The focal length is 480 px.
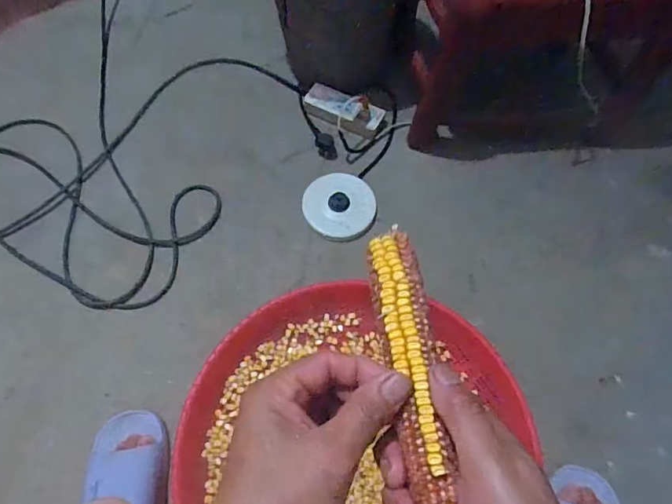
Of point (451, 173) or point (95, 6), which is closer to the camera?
point (451, 173)

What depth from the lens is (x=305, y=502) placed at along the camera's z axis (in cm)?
21.5

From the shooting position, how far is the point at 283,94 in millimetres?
938

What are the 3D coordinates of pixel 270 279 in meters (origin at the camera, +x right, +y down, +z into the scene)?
(-0.105, 0.043, 0.774)

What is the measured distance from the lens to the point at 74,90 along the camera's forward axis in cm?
113.1

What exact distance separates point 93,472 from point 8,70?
0.893m

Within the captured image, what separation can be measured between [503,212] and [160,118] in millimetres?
648

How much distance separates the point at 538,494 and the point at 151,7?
1176 millimetres

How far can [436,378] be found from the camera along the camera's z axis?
266 millimetres

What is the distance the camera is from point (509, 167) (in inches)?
34.67

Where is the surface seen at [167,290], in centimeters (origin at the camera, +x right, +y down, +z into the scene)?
(-26.6, 6.0, 76.0)

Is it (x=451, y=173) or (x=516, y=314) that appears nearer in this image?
(x=516, y=314)

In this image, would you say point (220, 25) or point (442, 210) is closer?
point (442, 210)

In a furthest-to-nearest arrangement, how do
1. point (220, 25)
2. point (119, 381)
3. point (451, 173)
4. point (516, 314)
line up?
1. point (220, 25)
2. point (451, 173)
3. point (516, 314)
4. point (119, 381)

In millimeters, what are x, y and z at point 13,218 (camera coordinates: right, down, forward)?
(-566, -59, 839)

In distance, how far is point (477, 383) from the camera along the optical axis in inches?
27.55

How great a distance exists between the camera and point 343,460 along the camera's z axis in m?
0.231

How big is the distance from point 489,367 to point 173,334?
466 millimetres

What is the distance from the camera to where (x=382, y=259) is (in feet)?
1.010

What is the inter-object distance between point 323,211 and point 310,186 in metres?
0.054

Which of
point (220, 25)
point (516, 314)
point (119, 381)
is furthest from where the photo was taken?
point (220, 25)

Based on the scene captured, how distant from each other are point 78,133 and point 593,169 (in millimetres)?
1130

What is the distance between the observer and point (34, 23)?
1033 millimetres
